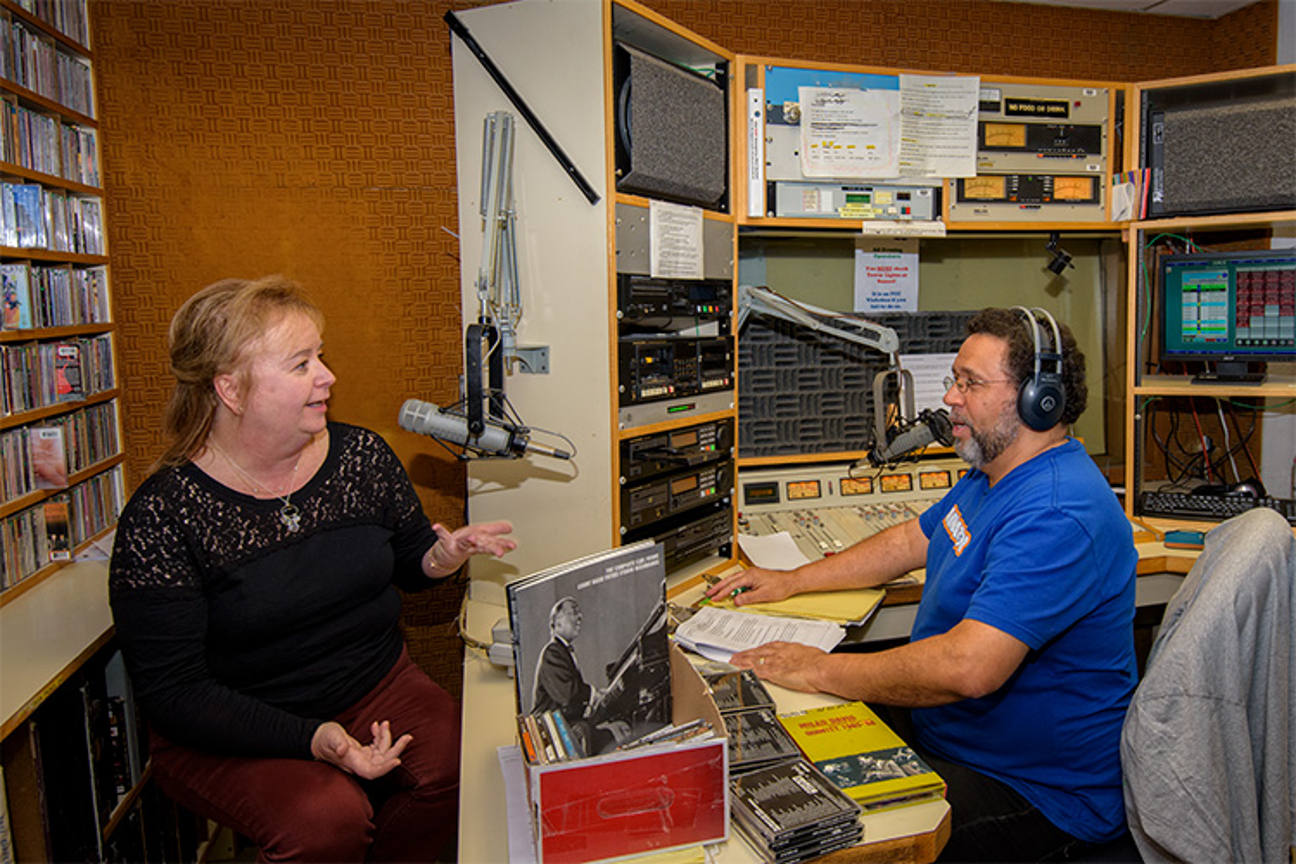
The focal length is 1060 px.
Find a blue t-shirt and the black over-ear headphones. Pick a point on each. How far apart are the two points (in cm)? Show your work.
Blue t-shirt: at (1065, 628), depth ≈ 155.9 cm
Black over-ear headphones: at (1042, 382), depth ≈ 164.8 cm
Offset in the image plane ≈ 36.3 cm
Depth offset = 164.8 − 155.9 = 8.9 cm
Distance = √(offset in the image plane² + depth offset²) = √(36.3² + 8.9²) = 37.4 cm
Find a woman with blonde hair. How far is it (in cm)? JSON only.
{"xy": [285, 598], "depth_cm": 164.5}
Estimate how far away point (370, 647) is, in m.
1.795
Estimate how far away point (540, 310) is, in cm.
196.8
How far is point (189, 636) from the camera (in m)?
1.563
